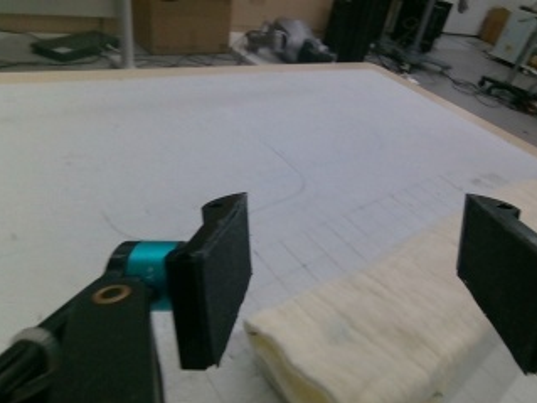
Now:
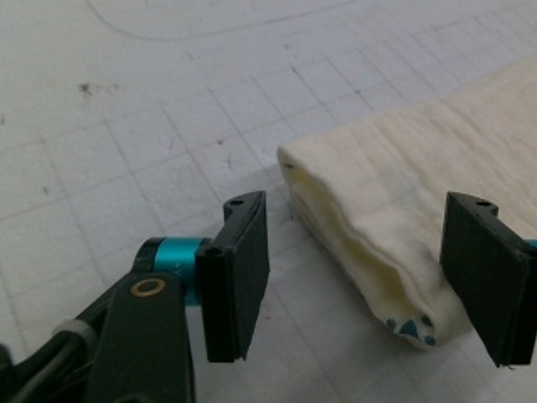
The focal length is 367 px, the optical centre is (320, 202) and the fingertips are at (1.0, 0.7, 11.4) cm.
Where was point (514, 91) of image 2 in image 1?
[410, 258]
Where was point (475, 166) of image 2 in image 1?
[387, 309]
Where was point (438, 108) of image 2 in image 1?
[358, 276]
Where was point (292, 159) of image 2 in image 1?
[255, 329]
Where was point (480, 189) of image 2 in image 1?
[392, 324]
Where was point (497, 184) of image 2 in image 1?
[404, 320]
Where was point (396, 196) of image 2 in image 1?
[331, 337]
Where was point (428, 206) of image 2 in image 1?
[355, 339]
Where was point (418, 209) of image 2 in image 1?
[347, 343]
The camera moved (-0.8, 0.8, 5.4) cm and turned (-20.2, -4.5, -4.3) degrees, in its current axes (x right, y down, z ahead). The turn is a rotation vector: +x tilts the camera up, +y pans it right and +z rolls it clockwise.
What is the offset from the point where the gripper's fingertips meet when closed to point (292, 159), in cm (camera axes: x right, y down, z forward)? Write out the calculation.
Same point in image 1: (255, 329)
Lens distortion: small
With the camera's turn undone = (255, 329) rotated by (20.2, 4.5, 4.3) degrees = (283, 191)
Shift in y = 191 - 159 = 32 px
Pixels from centre = 191 - 202 = -11 px
Depth = (focal length * move down - pixels from centre * move ahead) / shift = (367 * 0.8 - (-11) * 5.4) / 32 = (293.6 - (-59.4)) / 32 = 353 / 32 = 11.0 cm
Right of the camera = (x - centre x) * depth / focal length = (292 - 320) * 11.0 / 367 = -0.8 cm
Down from the camera = (y - centre y) * depth / focal length = (159 - 202) * 11.0 / 367 = -1.3 cm
From the fingertips = (right, down, depth) - fingertips = (-0.8, -1.3, 11.0) - (1.0, 0.7, 11.4) = (-1.8, -2.0, -0.4) cm
Between the fingers? no
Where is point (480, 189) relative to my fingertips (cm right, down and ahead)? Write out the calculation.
Same point in image 1: (392, 324)
Lens distortion: small
With the camera's turn undone = (392, 324) rotated by (20.2, 4.5, 4.3) degrees = (414, 197)
Shift in x = 414 - 480 = -66 px
Pixels from centre = 414 - 320 = 94 px
Depth = (focal length * move right - pixels from centre * move ahead) / shift = (367 * (-0.8) - 94 * 5.4) / (-66) = (-293.6 - 507.6) / (-66) = -801.2 / (-66) = 12.1 cm
Right of the camera = (x - centre x) * depth / focal length = (480 - 320) * 12.1 / 367 = 5.3 cm
Down from the camera = (y - centre y) * depth / focal length = (189 - 202) * 12.1 / 367 = -0.4 cm
From the fingertips = (right, down, depth) - fingertips = (5.3, -0.4, 12.1) - (1.0, 0.7, 11.4) = (4.3, -1.1, 0.7) cm
Between the fingers? maybe
